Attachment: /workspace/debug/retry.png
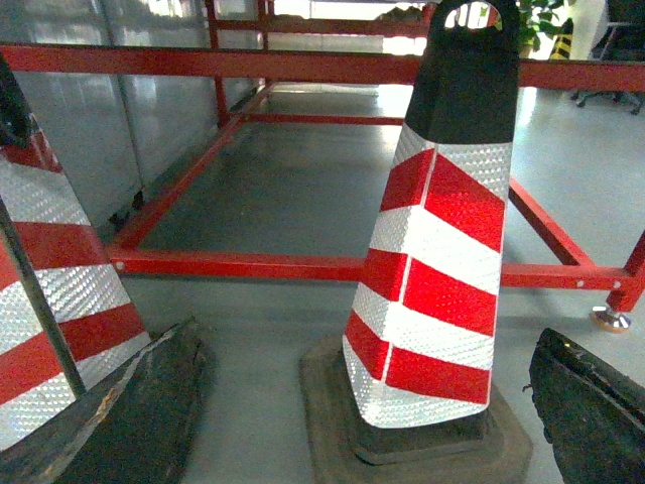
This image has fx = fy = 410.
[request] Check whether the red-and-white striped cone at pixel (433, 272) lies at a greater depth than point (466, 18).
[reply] Yes
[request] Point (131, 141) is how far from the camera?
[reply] 1245 mm
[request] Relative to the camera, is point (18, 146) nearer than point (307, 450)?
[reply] Yes
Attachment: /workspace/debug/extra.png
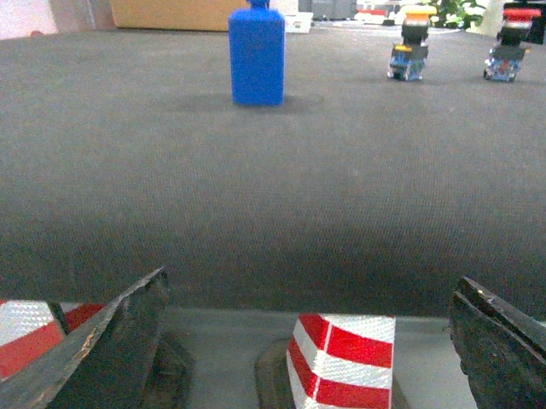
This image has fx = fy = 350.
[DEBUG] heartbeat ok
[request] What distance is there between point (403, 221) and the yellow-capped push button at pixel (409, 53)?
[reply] 312 mm
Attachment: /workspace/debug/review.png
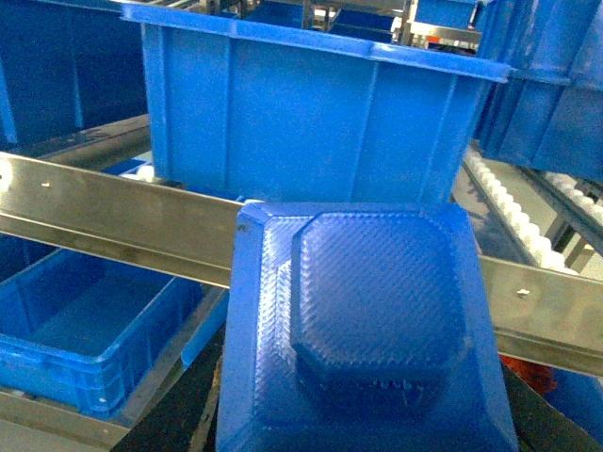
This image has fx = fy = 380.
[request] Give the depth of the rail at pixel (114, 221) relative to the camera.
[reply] 378 mm
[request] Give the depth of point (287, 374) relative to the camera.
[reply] 61 mm
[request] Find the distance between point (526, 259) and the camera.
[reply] 421 mm
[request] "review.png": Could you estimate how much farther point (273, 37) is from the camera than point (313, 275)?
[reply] 242 mm
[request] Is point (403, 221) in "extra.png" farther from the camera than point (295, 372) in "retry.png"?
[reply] No
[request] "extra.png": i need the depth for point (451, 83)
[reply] 411 mm
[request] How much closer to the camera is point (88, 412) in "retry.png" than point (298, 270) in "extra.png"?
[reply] 109 mm
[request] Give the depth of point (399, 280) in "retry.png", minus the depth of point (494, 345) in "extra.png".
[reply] 431 mm
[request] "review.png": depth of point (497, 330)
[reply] 356 mm
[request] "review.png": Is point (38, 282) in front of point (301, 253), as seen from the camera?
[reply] No
